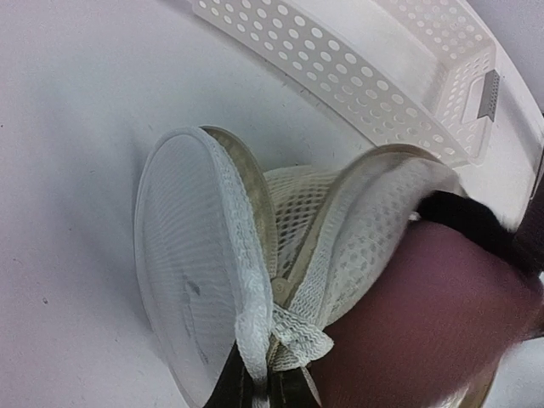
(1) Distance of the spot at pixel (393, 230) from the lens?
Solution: roughly 10.6 centimeters
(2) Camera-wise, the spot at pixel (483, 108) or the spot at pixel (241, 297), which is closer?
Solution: the spot at pixel (241, 297)
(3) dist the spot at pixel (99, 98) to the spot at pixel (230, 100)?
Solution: roughly 11.2 centimeters
